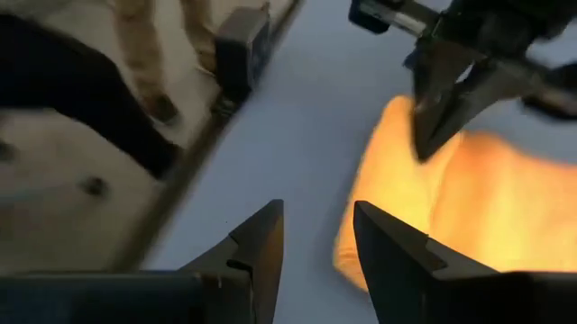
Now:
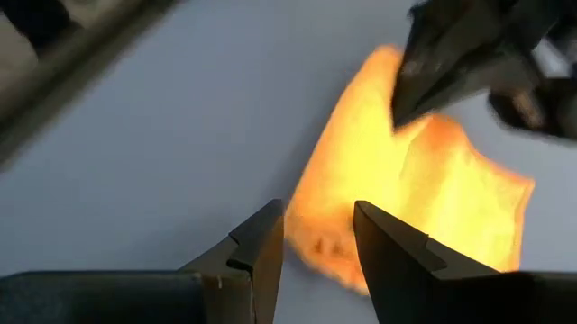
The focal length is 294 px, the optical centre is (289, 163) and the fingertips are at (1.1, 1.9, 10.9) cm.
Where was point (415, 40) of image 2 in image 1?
[417, 83]
